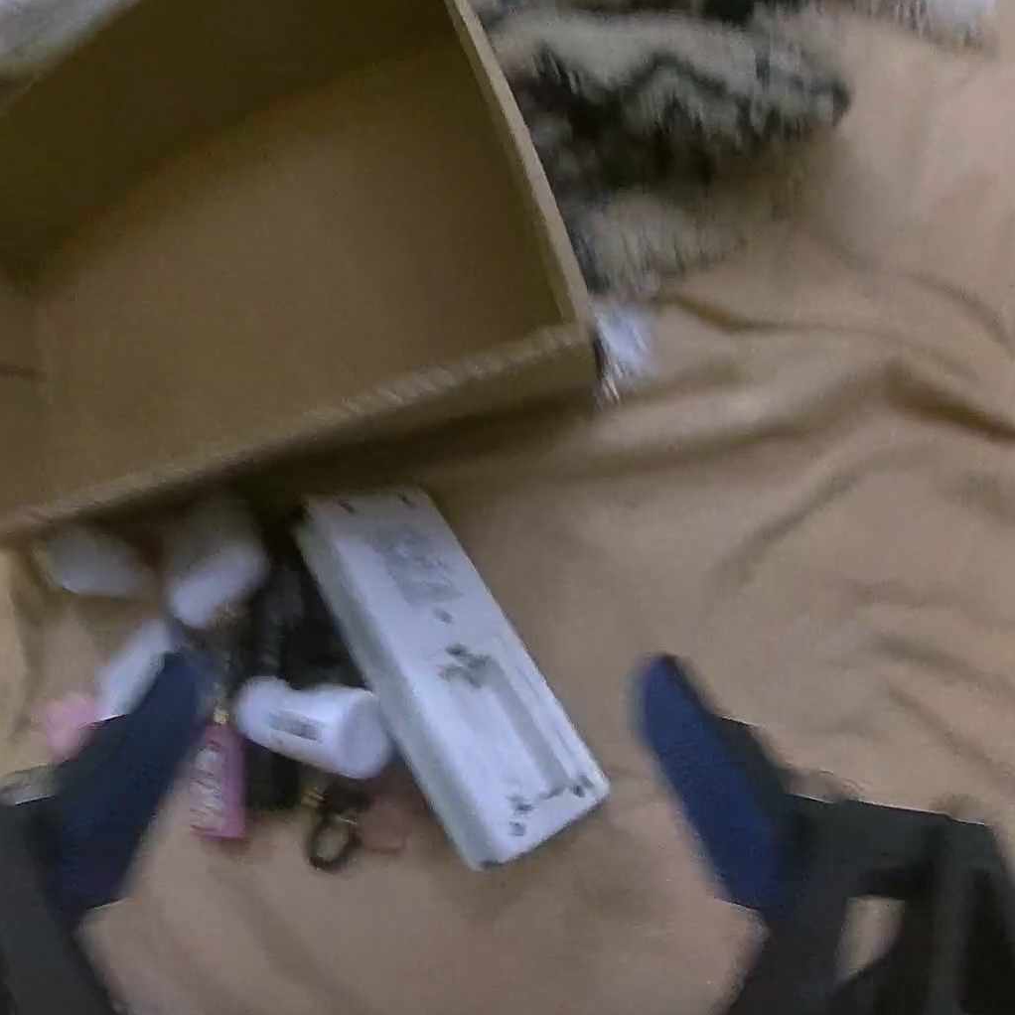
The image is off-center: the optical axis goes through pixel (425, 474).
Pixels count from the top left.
> What is the position of the white remote expressed in the camera frame? Axes: x right, y down, z forward. Answer in mm.
(7, 48, 163)
> Give the 3D coordinates of the small white bottle relative to the camera origin, in mm, with the axis convention x right, y down, z forward.
(-34, 66, 169)
